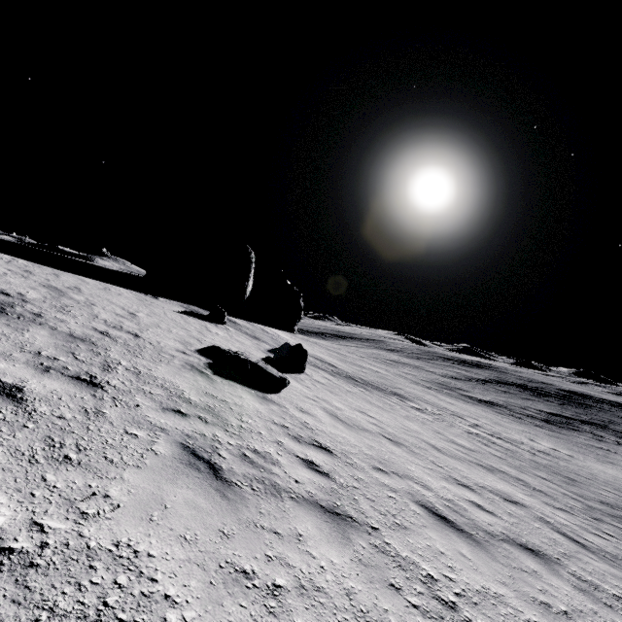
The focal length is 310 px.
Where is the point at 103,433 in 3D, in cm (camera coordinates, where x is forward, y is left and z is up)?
(357, 238, -141)

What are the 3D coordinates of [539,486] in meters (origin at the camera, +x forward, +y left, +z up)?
(10.96, -8.07, -6.18)

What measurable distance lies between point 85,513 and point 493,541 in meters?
6.01

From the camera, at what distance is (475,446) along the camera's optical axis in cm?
1398

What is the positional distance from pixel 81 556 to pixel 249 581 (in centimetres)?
123

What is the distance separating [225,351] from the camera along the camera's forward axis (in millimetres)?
10211

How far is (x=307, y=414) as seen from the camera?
8156 millimetres

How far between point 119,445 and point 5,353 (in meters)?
2.61

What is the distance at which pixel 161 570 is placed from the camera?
2.27 m

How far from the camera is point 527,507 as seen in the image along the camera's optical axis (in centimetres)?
795

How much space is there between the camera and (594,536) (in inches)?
306

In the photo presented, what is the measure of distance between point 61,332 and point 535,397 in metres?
49.6

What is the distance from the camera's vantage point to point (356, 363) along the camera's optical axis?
3089 cm

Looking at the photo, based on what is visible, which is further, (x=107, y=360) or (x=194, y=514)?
(x=107, y=360)

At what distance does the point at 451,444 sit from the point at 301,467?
10.0 meters

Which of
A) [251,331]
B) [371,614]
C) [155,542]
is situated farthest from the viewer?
[251,331]

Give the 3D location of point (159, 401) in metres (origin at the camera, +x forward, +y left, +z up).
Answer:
(5.02, 2.44, -1.47)

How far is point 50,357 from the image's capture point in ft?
16.2

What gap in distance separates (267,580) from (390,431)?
8549mm

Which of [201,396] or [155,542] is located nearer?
[155,542]

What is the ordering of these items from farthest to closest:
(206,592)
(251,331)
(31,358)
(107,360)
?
(251,331) → (107,360) → (31,358) → (206,592)

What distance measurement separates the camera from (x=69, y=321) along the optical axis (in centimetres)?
727

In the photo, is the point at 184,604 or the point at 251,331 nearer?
the point at 184,604
